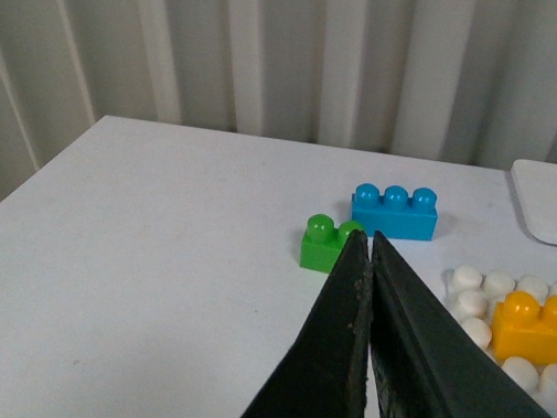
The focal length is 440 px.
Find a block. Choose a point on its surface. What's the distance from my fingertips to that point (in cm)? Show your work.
Where the fingertips would meet: pixel (363, 243), depth ≈ 10.2 cm
Block: pixel (537, 328), depth ≈ 35.5 cm
Forward = object depth - fingertip depth = 35.5 - 10.2 = 25.3 cm
Right of the fingertips ≈ 16.8 cm
Down from the fingertips ≈ 11.6 cm
Straight-line distance = √(forward² + right² + down²) = √(25.3² + 16.8² + 11.6²) = 32.5 cm
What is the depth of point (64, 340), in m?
0.381
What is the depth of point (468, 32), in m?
0.580
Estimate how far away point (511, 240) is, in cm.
52.1
